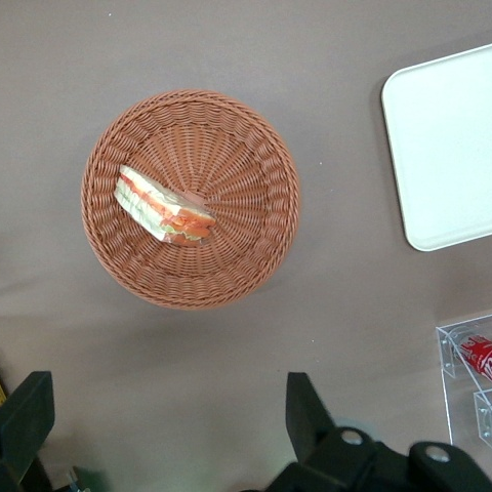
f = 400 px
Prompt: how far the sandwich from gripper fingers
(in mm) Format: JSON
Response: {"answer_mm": 327}

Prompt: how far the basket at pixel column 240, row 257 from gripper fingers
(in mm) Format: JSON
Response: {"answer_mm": 428}

